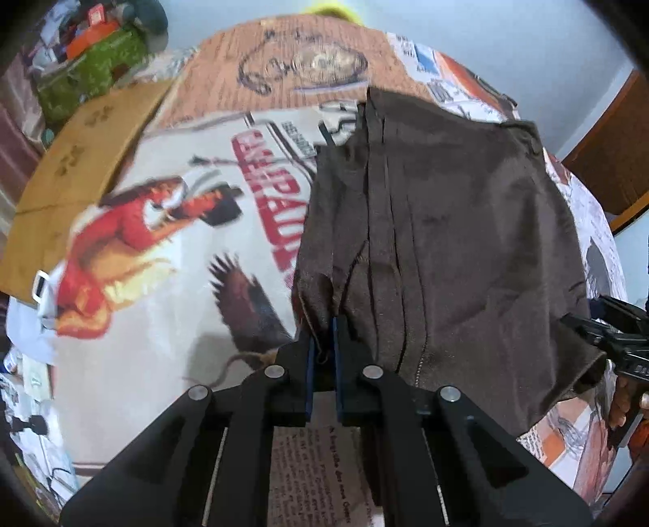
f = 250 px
[INFO] sensor-to-point at 348,448 distance: 9.6 cm.
[INFO] closer: the point at 482,322 or the point at 383,123: The point at 482,322.
[INFO] range to the point at 231,82: 29.4 cm.
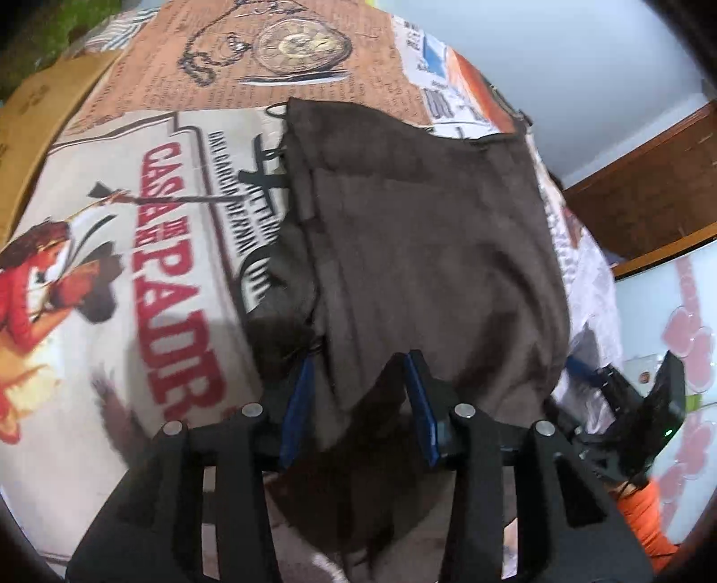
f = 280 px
[INFO] sensor-to-point at 437,130 distance: 26.0 cm.
[INFO] closer: the point at 283,232 or the point at 193,323: The point at 193,323.
[INFO] range to the point at 497,359: 14.7 cm.
